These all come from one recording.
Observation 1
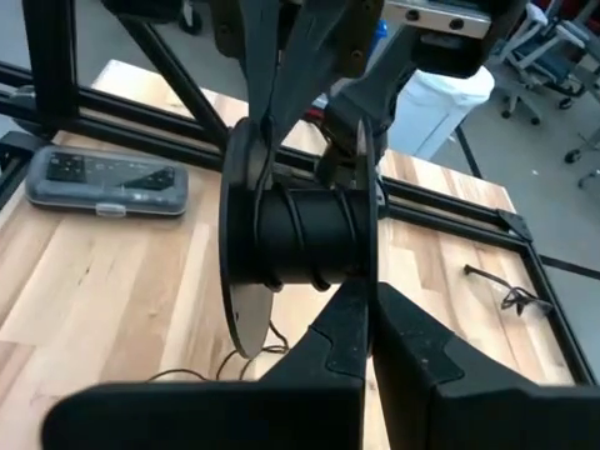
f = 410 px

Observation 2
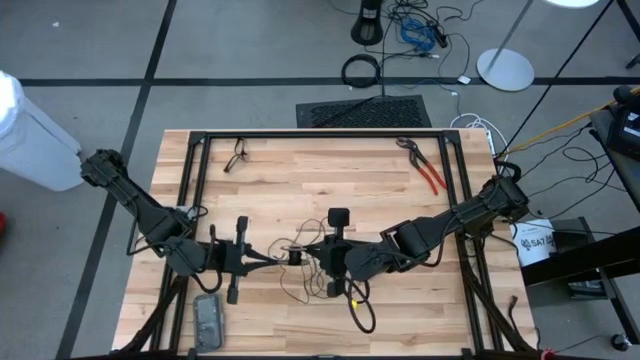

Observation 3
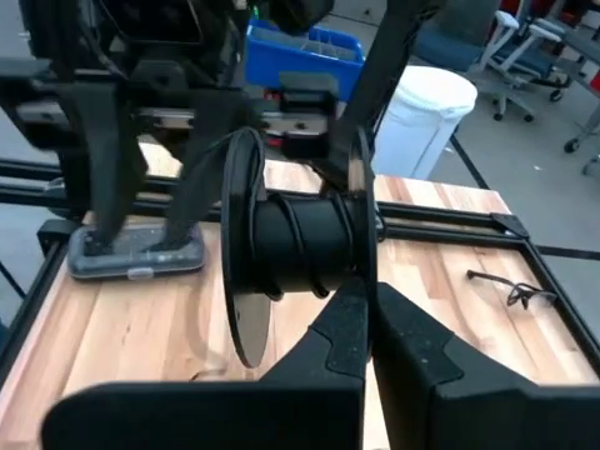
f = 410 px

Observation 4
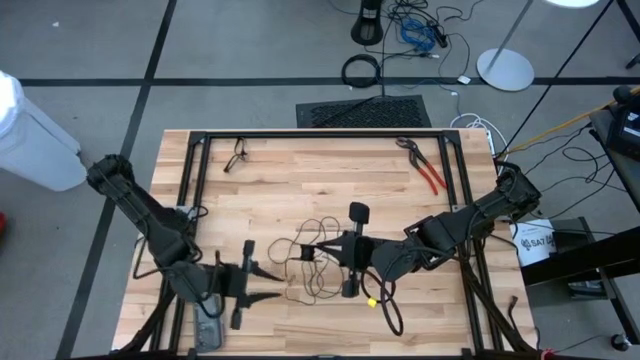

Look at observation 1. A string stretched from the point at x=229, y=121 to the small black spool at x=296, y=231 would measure 552 mm.
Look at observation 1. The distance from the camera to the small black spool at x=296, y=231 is 117 mm.
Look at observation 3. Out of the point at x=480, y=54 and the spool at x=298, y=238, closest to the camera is the spool at x=298, y=238.
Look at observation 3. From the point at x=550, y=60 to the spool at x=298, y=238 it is 3849 mm.
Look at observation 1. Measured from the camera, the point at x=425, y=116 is 1675 mm away.
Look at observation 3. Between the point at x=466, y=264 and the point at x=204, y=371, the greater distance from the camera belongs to the point at x=466, y=264.
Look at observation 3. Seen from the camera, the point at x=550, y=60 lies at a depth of 3105 mm.
